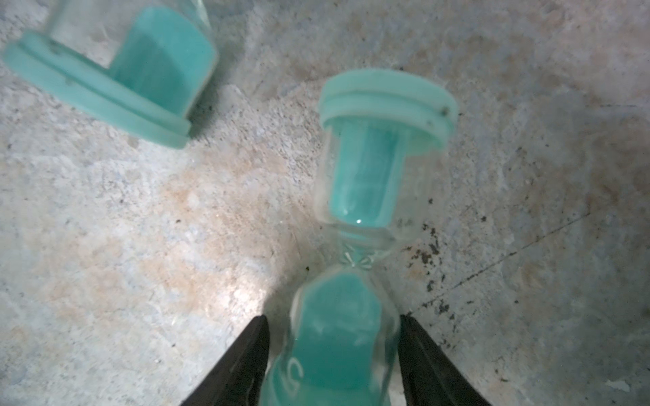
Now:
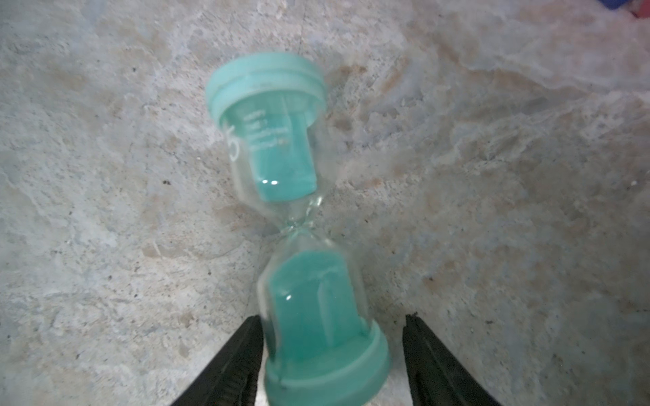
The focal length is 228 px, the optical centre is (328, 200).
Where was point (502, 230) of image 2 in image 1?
[483, 19]
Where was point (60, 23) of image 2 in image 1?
out of view
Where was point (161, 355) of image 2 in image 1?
[114, 141]
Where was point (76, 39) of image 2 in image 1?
out of view
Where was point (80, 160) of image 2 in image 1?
out of view
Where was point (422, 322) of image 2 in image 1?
on the gripper
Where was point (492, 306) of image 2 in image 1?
[468, 98]
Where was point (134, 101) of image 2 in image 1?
out of view
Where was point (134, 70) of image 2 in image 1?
out of view
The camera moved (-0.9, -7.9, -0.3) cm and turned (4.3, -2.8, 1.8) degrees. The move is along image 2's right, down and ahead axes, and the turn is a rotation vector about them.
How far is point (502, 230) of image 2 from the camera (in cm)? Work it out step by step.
In image 1: (483, 19)
Lens distortion: small, but non-square pixels can throw off triangulation
Depth ≈ 10.2 cm
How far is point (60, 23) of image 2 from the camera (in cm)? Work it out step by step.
In image 1: out of view, so can't triangulate
Depth ≈ 11.3 cm
